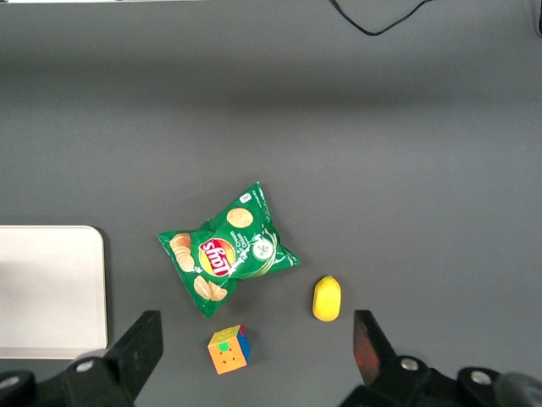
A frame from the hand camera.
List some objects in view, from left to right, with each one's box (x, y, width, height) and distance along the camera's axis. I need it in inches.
1. green snack bag: [158, 181, 143, 137]; 21.9 in
2. colorful puzzle cube: [207, 325, 43, 49]; 22.4 in
3. yellow block: [312, 276, 29, 45]; 22.8 in

